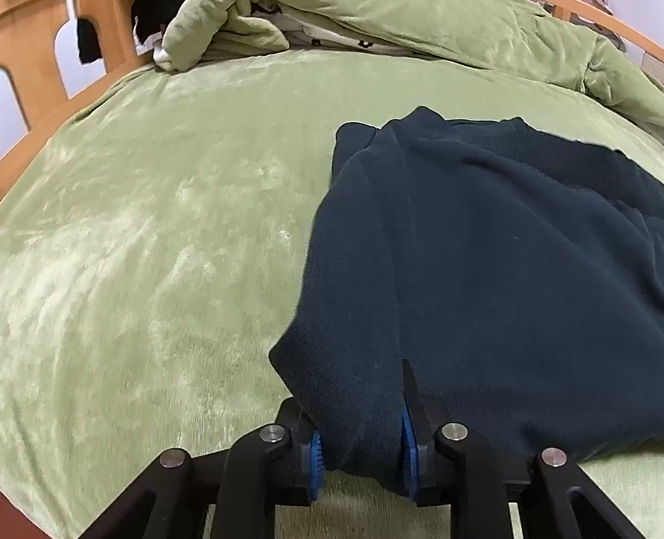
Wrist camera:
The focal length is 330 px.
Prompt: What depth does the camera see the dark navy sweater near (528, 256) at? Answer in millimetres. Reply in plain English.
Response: From the viewpoint of this photo, the dark navy sweater near (528, 256) is 162 millimetres away.

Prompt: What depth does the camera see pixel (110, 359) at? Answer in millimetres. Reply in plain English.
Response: From the viewpoint of this photo, pixel (110, 359) is 152 millimetres away.

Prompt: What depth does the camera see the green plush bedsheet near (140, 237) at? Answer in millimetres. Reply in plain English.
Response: From the viewpoint of this photo, the green plush bedsheet near (140, 237) is 220 millimetres away.

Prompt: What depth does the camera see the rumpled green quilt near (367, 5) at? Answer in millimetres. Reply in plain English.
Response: From the viewpoint of this photo, the rumpled green quilt near (367, 5) is 470 millimetres away.

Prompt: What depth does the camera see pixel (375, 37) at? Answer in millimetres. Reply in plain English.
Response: From the viewpoint of this photo, pixel (375, 37) is 507 millimetres away.

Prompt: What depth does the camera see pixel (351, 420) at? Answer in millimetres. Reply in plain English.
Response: From the viewpoint of this photo, pixel (351, 420) is 83 millimetres away.

